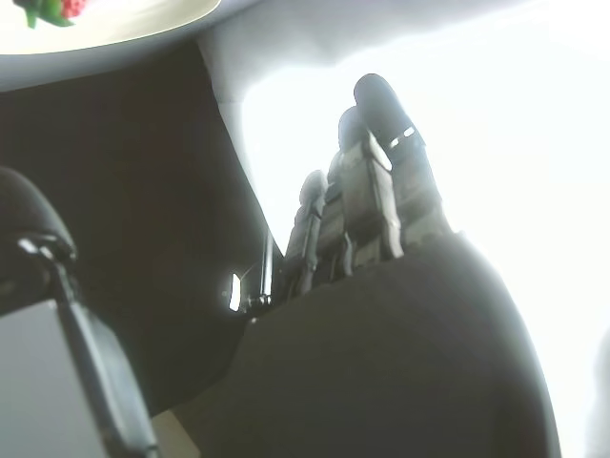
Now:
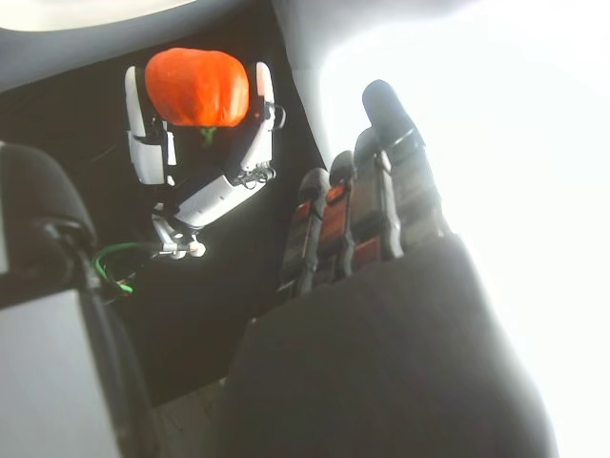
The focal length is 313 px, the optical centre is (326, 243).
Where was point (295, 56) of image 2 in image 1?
[220, 92]
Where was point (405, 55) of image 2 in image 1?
[307, 94]
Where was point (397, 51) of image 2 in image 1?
[302, 90]
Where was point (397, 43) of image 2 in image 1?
[301, 84]
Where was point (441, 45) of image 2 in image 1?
[332, 86]
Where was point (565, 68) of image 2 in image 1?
[413, 103]
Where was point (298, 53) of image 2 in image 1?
[223, 89]
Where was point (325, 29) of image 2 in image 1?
[244, 70]
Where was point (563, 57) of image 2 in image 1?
[411, 96]
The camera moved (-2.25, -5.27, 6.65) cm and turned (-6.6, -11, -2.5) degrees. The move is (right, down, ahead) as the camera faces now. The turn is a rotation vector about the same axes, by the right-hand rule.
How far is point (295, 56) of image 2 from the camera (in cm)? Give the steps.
Same point in image 1: (220, 92)
Lens distortion: small
Without the rotation = (220, 92) rotated by (6.6, 11, 2.5) degrees = (287, 49)
Shift in x = 287 - 295 = -8 px, too small to triangulate
Estimated depth ~ 52.4 cm
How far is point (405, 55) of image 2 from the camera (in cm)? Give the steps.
Same point in image 1: (307, 94)
Lens distortion: small
Without the rotation = (307, 94) rotated by (6.6, 11, 2.5) degrees = (376, 46)
Shift in x = 376 - 405 = -29 px
Pixels from centre = 376 - 326 = 50 px
Depth = (focal length * move right - pixels from centre * move ahead) / shift = (313 * (-2.25) - 50 * 6.65) / (-29) = (-704.25 - 332.5) / (-29) = -1036.75 / (-29) = 35.8 cm
